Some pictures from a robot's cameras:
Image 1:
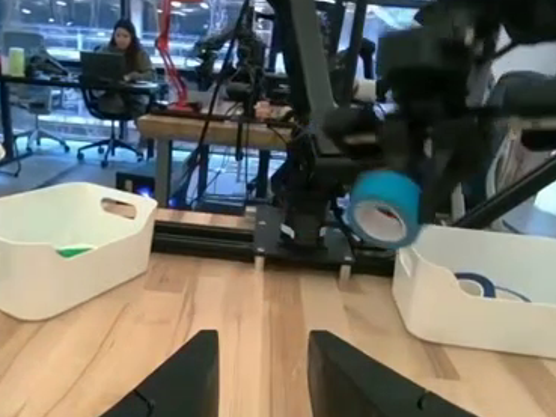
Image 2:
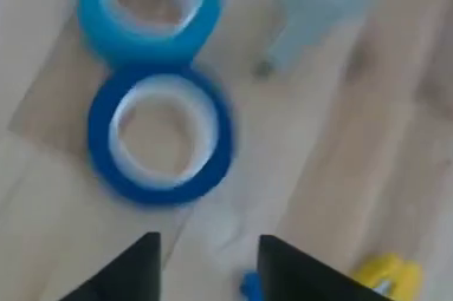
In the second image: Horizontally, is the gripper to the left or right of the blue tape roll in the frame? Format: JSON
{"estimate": "right"}

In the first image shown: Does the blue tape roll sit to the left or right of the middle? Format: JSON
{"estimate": "right"}

